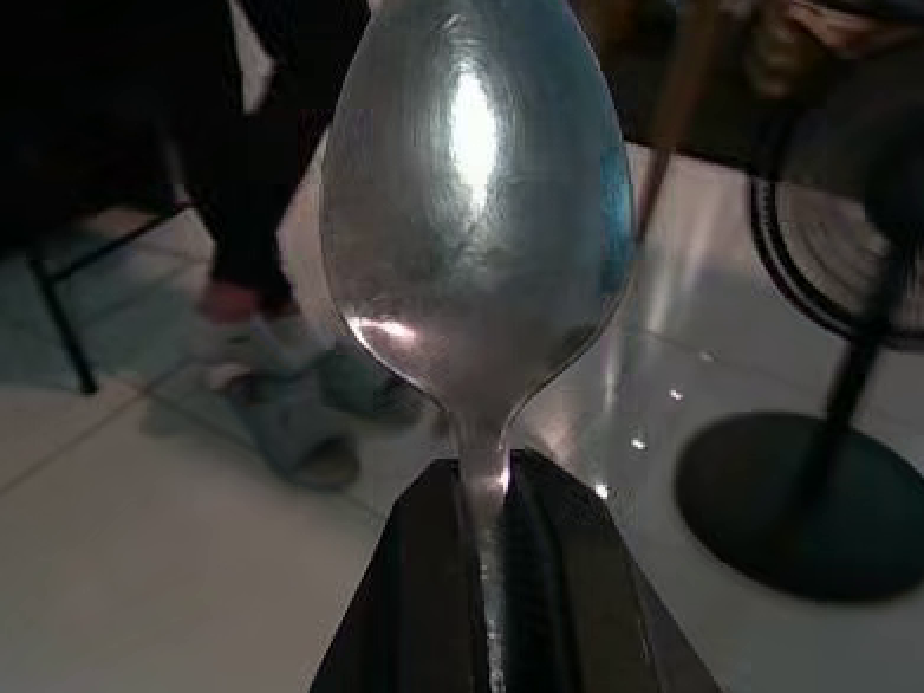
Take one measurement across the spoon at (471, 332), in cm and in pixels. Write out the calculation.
True size ~ 3.1 cm
Endpoints: (350, 332), (596, 332)
Size in pixels = 596 - 350 = 246 px
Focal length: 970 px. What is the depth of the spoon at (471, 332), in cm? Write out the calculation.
Distance = focal length * true size / size in pixels = 970 * 3.1 / 246 = 12.2 cm
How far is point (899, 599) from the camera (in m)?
1.051
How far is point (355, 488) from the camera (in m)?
1.200
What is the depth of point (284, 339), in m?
1.305
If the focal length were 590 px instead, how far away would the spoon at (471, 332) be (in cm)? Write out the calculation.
Distance = focal length * true size / size in pixels = 590 * 3.1 / 246 = 7.4 cm
